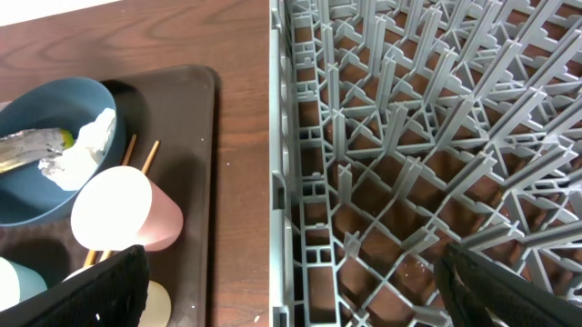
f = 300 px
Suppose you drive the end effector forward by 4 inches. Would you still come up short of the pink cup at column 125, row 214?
Yes
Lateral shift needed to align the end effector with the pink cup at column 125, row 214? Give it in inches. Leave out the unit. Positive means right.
-5.6
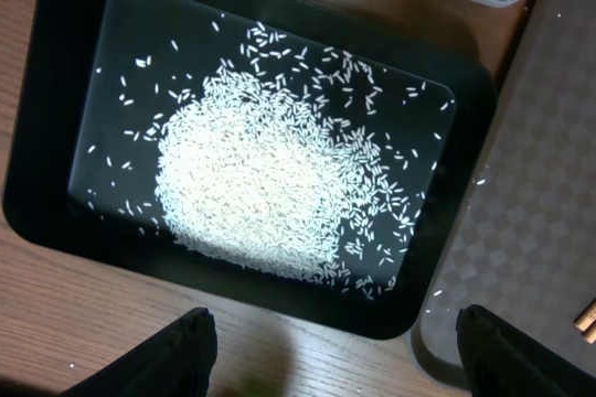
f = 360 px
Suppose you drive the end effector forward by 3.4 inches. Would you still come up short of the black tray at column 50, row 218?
Yes
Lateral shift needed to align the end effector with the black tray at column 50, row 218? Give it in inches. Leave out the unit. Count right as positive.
-7.6
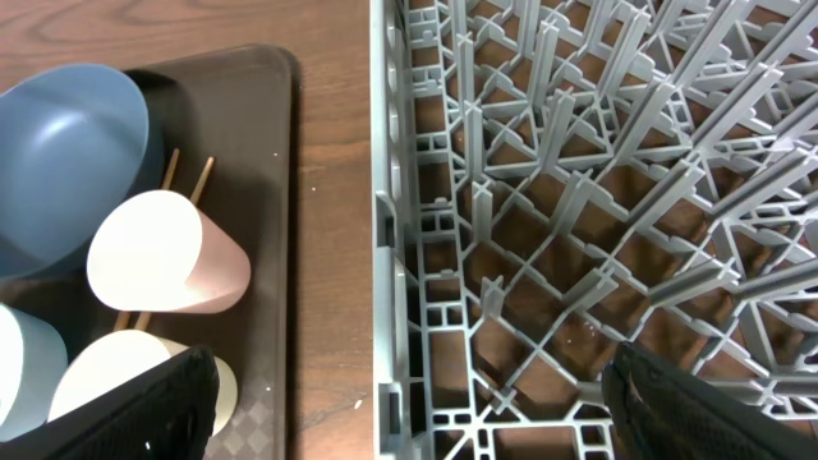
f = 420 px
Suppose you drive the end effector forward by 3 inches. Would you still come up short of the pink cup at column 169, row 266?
Yes
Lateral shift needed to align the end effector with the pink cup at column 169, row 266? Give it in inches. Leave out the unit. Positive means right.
-5.6
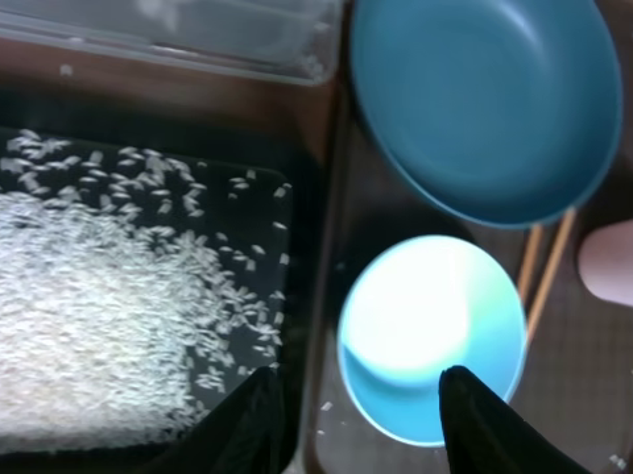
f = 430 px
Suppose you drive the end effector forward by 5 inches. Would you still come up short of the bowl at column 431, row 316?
Yes
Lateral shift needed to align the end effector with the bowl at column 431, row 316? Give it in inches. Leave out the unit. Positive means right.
2.0
